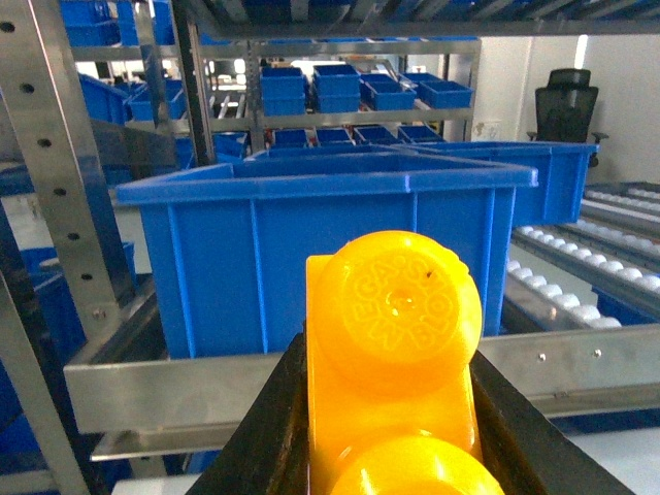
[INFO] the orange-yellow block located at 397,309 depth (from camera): 3 in.
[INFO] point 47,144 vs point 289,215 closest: Point 289,215.
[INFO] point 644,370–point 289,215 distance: 16 in.
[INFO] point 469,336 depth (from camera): 3 in.
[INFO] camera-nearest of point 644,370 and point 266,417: Point 266,417.
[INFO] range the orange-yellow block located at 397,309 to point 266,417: 1 in.
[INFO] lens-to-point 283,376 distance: 3 in.
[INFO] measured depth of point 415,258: 3 in.
